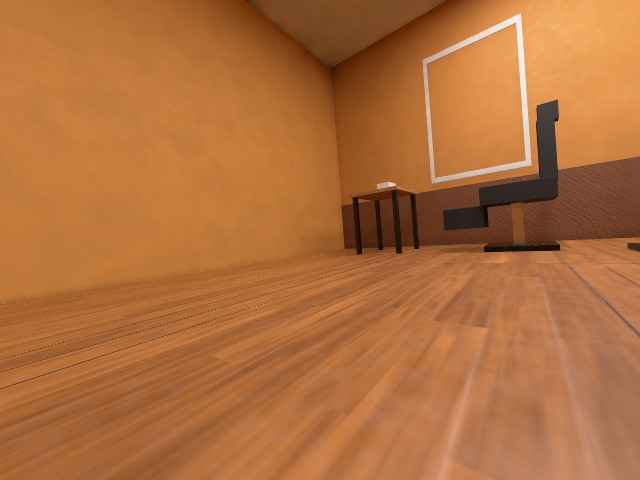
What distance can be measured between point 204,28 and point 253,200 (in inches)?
73.27

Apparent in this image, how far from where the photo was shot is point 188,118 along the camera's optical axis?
253.7 centimetres

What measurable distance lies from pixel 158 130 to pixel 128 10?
993 mm

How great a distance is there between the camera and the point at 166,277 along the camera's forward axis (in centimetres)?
230.4

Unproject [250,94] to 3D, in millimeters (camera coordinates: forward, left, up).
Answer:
(3152, 856, 1793)

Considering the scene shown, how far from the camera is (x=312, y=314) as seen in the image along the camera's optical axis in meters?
0.864

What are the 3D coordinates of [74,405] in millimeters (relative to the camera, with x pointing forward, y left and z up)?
(449, 431, -290)

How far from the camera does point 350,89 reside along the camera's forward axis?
171.86 inches

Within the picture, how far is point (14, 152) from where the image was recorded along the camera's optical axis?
1.648m

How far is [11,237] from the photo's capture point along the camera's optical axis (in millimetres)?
1619

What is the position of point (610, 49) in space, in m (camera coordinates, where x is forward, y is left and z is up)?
(2.545, -2.890, 1.895)

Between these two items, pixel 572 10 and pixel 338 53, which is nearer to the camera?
pixel 572 10

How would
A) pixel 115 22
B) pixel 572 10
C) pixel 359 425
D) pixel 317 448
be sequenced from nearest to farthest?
pixel 317 448 < pixel 359 425 < pixel 115 22 < pixel 572 10

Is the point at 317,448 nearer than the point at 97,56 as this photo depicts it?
Yes

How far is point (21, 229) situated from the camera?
165.3 centimetres

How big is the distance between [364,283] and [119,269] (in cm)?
196.5

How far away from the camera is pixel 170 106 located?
2.411 metres

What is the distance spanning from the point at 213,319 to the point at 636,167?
3907mm

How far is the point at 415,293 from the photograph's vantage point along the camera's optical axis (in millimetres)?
1033

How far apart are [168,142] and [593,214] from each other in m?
4.324

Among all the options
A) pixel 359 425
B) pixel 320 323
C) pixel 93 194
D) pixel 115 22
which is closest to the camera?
pixel 359 425

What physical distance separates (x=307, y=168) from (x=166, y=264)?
7.885 ft

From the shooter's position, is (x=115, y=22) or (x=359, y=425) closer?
(x=359, y=425)
